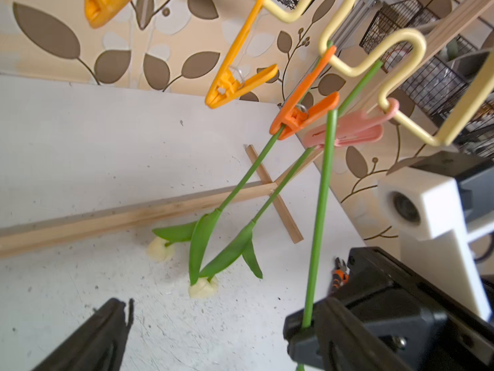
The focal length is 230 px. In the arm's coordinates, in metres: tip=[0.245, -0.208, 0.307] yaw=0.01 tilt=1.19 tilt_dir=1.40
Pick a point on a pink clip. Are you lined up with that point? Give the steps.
Pink clip: at (351, 133)
Going straight down, the gripper lands at: (131, 357)
Error right in the image ≈ 0.093 m
Error up in the image ≈ 0.117 m
Image right, in the arm's axes = (cos(yaw), sin(yaw)) = (cos(0.01), sin(0.01)) = (1.000, 0.010)
Image up, in the arm's axes = (-sin(yaw), cos(yaw)) = (-0.010, 1.000)
Move = error right × image right + error up × image up = 0.093 × (1.000, 0.010) + 0.117 × (-0.010, 1.000) = (0.092, 0.118) m
Target = tip + move = (0.245, -0.208) + (0.092, 0.118) = (0.337, -0.090) m
Length of the move = √(0.092² + 0.118²) = 0.150 m
Lined up (within 0.02 m)? 0.150 ≥ 0.02, so no
